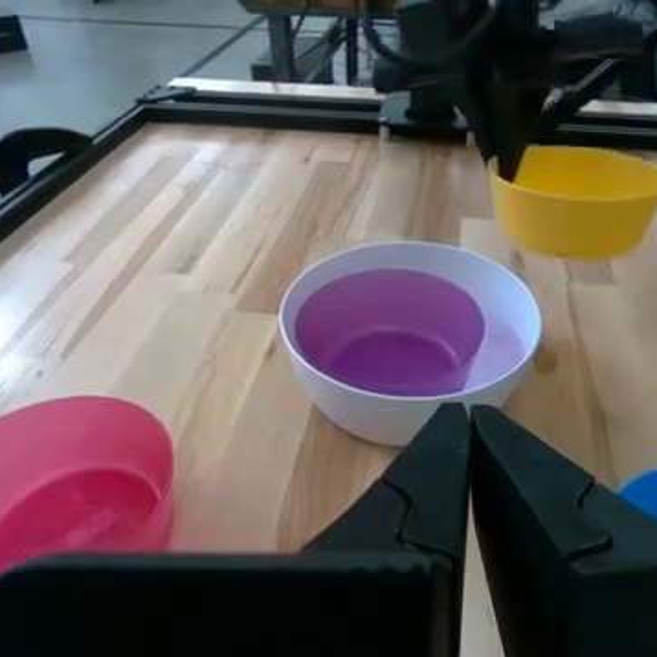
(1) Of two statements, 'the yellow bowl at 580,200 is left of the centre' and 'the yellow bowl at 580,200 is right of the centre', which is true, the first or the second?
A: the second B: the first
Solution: A
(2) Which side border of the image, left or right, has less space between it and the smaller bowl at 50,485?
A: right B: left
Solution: B
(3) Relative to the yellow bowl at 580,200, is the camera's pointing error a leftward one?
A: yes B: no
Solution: A
